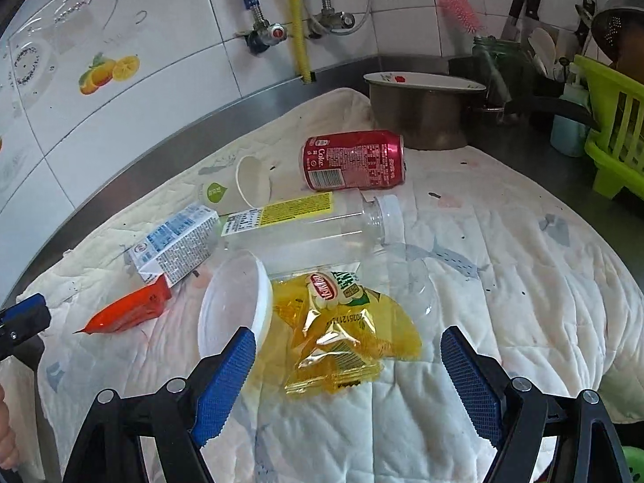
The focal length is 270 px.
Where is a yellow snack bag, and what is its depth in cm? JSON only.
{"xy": [345, 325], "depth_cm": 14.0}
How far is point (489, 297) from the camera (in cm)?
18.7
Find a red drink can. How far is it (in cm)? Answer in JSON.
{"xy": [367, 158], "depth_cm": 26.5}
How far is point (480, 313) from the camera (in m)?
0.180
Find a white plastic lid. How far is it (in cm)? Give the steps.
Pixel: (392, 221)
Edges: (387, 194), (394, 243)
Apparent span = sqrt((394 - 387)^2 + (243 - 194)^2) = 49 px
Real span ≈ 4.1 cm
Distance = focal length * real span / apparent span = 270 * 4.1 / 49 = 22.6 cm
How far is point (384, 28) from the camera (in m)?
0.414
